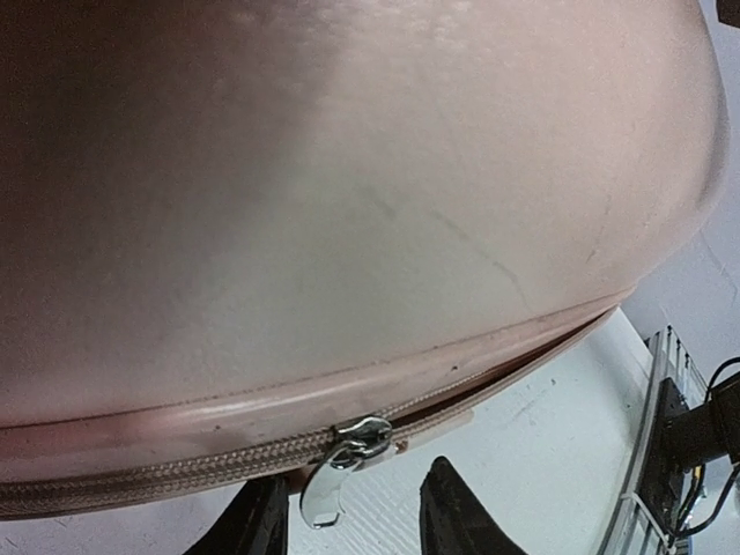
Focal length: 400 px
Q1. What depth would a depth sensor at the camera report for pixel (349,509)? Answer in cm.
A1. 17.6 cm

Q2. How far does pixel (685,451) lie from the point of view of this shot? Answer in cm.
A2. 27.6 cm

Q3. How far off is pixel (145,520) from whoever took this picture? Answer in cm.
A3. 13.1 cm

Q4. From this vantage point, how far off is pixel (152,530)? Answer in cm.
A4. 13.0 cm

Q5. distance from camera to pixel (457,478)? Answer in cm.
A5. 7.9 cm

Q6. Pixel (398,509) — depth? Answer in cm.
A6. 18.6 cm

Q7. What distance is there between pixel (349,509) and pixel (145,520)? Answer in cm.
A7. 10.0 cm

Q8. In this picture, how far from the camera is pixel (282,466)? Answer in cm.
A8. 7.4 cm

